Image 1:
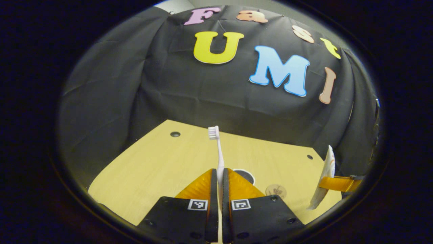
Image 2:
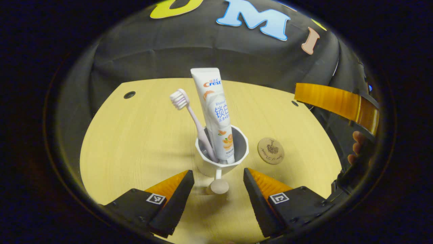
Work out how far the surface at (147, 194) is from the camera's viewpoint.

6.1 centimetres

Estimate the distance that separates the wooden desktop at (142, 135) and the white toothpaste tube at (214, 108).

23.4 centimetres

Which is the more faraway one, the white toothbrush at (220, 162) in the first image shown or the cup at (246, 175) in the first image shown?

The cup

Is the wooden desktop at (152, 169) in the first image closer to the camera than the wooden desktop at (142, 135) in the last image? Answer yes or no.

No

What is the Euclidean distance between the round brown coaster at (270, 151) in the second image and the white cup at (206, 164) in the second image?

21.6 centimetres

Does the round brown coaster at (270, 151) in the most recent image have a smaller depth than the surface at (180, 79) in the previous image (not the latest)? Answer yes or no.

Yes

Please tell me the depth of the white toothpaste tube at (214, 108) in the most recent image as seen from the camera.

11.2 centimetres

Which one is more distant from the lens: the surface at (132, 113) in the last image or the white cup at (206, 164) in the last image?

The surface at (132, 113) in the last image

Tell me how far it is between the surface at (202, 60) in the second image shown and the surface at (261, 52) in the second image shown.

32.2 centimetres

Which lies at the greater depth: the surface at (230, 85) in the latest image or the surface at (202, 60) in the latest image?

The surface at (230, 85) in the latest image

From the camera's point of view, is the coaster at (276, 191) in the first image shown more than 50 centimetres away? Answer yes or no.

No

